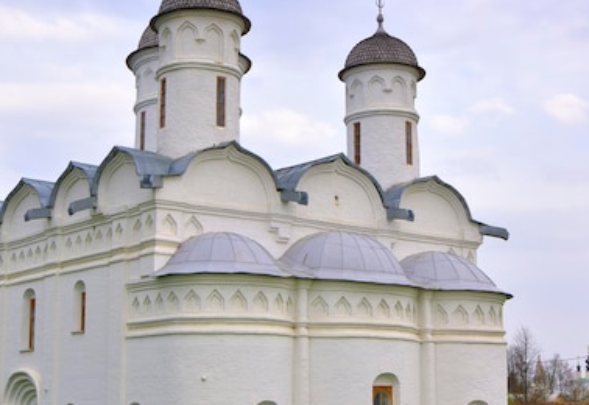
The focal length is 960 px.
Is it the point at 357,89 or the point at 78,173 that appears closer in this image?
the point at 78,173

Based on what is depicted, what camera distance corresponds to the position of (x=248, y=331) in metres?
16.3

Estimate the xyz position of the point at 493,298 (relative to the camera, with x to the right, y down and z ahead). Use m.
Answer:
(4.01, 1.94, 19.49)

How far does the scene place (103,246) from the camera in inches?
727

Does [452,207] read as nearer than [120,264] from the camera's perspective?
No

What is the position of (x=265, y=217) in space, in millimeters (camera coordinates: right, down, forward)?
(-563, 289, 18649)

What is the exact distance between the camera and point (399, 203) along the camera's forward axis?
69.2 ft

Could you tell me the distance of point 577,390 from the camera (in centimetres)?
7789

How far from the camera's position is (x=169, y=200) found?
57.0 ft

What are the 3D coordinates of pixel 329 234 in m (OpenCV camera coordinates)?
(0.66, 0.61, 18.21)

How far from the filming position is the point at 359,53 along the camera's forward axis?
23274 millimetres

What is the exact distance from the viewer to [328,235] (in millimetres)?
18176

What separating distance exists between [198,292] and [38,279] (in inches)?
224

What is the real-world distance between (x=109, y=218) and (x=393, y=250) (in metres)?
6.15

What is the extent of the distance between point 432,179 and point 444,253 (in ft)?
7.14

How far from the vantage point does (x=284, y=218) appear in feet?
61.6

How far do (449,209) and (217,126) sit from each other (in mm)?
5919

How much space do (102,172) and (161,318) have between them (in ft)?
12.3

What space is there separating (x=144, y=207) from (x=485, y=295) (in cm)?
708

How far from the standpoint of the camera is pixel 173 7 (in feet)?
65.6
